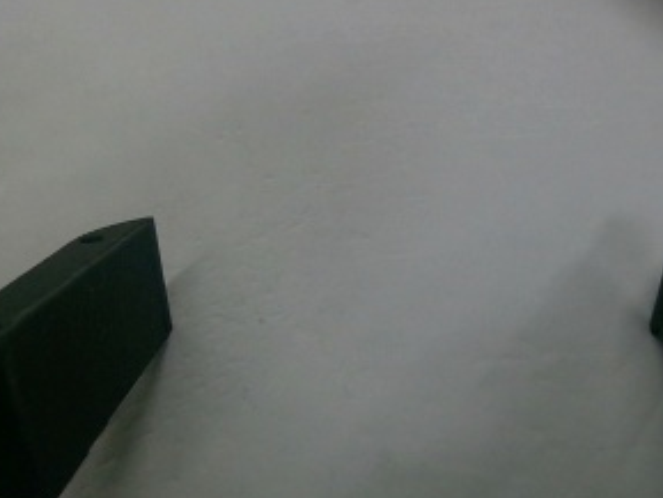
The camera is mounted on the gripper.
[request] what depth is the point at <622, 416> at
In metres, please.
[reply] About 0.085 m from the camera.
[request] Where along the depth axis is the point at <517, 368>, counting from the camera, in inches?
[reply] It's 3.6 in away.
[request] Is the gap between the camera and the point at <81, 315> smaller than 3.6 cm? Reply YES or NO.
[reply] NO
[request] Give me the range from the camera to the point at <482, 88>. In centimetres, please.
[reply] Depth: 11.9 cm.
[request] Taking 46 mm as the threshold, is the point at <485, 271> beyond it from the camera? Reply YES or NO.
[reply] YES
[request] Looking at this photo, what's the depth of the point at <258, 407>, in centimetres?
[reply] The camera is 9.2 cm from the point at <258, 407>.
